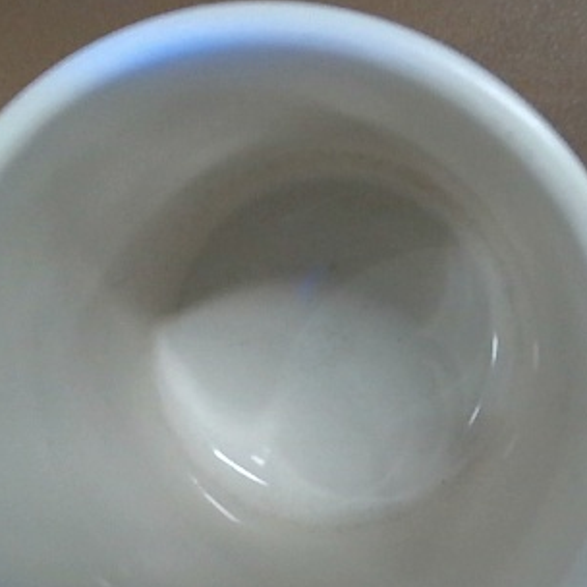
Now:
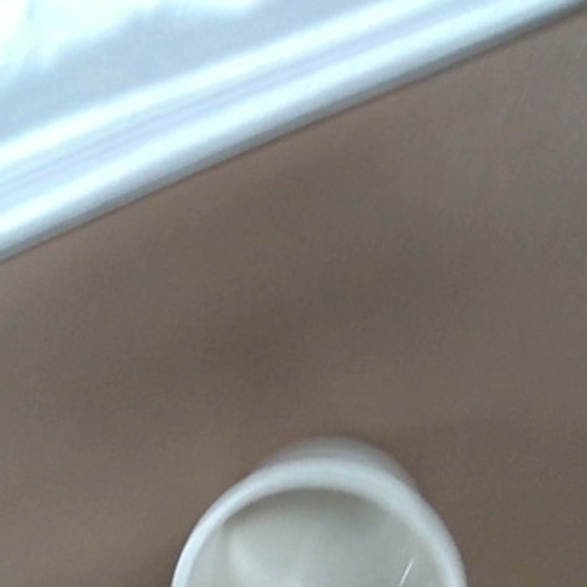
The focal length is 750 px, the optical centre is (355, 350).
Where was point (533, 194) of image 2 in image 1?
out of view
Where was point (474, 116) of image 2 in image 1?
out of view
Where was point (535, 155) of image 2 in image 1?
out of view
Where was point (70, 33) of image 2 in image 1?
out of view
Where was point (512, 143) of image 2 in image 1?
out of view
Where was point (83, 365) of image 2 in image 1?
out of view
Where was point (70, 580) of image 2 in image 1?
out of view
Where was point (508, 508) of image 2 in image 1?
out of view
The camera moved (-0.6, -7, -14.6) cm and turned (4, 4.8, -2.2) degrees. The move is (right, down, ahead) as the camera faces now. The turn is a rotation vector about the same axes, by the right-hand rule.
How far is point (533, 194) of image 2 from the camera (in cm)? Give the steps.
Same point in image 1: out of view, so can't triangulate
Depth by eye ~ 32.1 cm
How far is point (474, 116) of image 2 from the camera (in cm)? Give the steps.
Same point in image 1: out of view, so can't triangulate
Depth by eye ~ 32.1 cm
